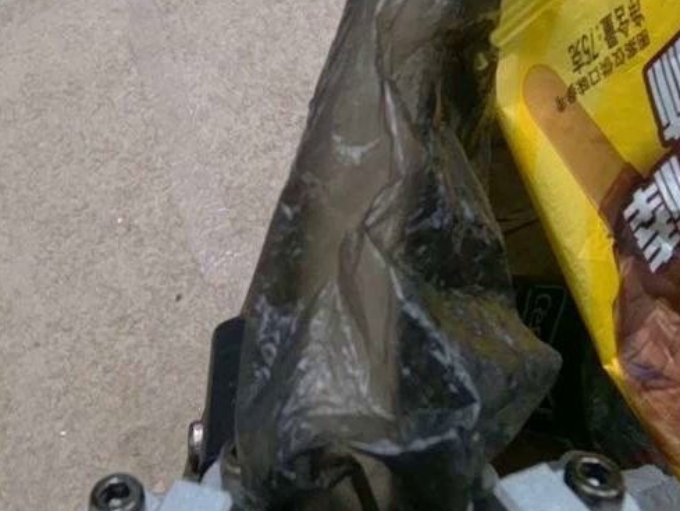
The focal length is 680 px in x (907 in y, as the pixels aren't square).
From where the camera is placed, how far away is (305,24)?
2.874ft

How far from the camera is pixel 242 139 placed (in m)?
0.76

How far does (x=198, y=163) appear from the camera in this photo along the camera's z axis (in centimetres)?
73.7

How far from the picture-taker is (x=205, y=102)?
0.80m

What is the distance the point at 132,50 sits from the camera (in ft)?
2.81

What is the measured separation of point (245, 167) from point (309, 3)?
25.6cm

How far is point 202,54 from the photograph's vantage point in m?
0.85

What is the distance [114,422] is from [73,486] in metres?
0.05

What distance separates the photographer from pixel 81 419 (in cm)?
56.2

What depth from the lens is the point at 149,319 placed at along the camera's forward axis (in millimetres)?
622

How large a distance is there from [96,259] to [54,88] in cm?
25.5

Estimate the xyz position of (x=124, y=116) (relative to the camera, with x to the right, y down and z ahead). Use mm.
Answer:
(-259, -125, 787)

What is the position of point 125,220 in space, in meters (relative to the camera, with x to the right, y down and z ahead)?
(-0.225, -0.027, 0.690)

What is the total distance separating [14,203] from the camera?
0.71m

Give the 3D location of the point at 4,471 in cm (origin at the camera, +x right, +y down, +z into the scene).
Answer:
(-27.8, 13.4, 53.3)
